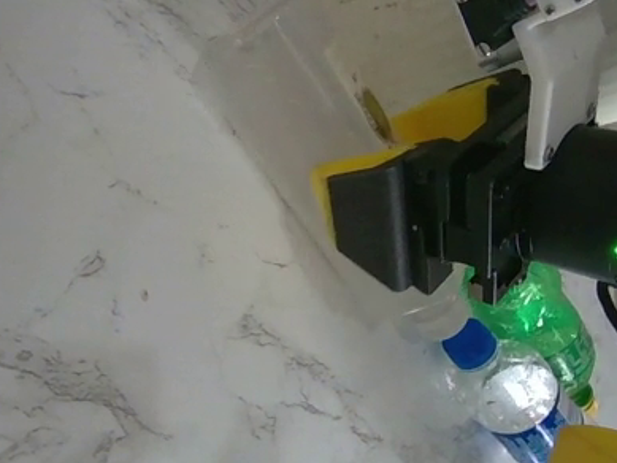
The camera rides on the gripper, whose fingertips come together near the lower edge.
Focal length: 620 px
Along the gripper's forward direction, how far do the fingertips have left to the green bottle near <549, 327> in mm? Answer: approx. 283 millimetres
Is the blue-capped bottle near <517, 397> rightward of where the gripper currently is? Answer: yes
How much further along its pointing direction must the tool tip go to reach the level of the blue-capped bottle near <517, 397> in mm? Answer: approx. 245 millimetres
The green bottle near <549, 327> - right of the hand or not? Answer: yes
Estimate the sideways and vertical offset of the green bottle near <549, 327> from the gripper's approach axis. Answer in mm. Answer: right by 198 millimetres; down by 177 millimetres
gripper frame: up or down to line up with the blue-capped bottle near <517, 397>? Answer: down
